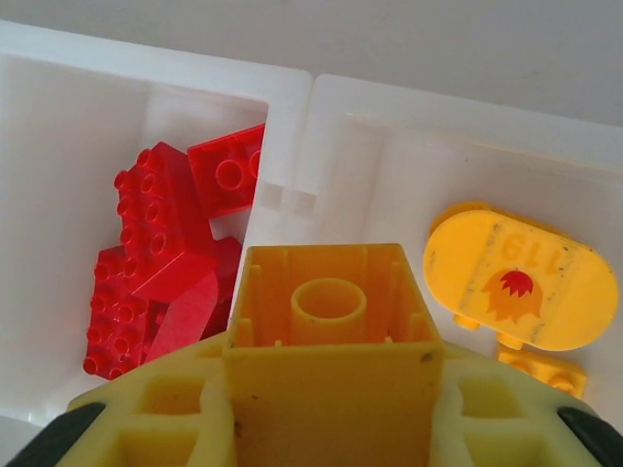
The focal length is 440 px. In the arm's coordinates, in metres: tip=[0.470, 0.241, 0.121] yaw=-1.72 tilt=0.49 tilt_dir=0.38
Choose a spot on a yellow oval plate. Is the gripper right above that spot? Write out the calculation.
Yellow oval plate: at (519, 280)
Spot straight below the gripper: (388, 267)
Gap right in the image: about 0.048 m
Gap up in the image: about 0.004 m
Image right, in the arm's axes = (cos(yaw), sin(yaw)) = (cos(-1.72), sin(-1.72)) = (-0.149, -0.989)
Image up, in the arm's axes = (-sin(yaw), cos(yaw)) = (0.989, -0.149)
Move = gap right * image right + gap up * image up = 0.048 * (-0.149, -0.989) + 0.004 * (0.989, -0.149) = (-0.003, -0.048) m
New position = tip + move = (0.470, 0.241) + (-0.003, -0.048) = (0.467, 0.193) m
Length of the move = sqrt((-0.003)^2 + (-0.048)^2) = 0.048 m
Lined up (within 0.02 m)? 0.048 >= 0.02, so no
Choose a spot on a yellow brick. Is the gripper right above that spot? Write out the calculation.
Yellow brick: at (328, 336)
Spot straight below the gripper: (388, 267)
Gap right in the image: about 0.003 m
Gap up in the image: about 0.011 m (measured parallel to the ground, though from here the point appears below the landing spot)
Image right, in the arm's axes = (cos(yaw), sin(yaw)) = (cos(-1.72), sin(-1.72)) = (-0.149, -0.989)
Image up, in the arm's axes = (-sin(yaw), cos(yaw)) = (0.989, -0.149)
Move = gap right * image right + gap up * image up = 0.003 * (-0.149, -0.989) + 0.011 * (0.989, -0.149) = (0.010, -0.005) m
New position = tip + move = (0.470, 0.241) + (0.010, -0.005) = (0.480, 0.236) m
Length of the move = sqrt(0.010^2 + (-0.005)^2) = 0.011 m
Lined up (within 0.02 m)? 0.011 < 0.02, so yes
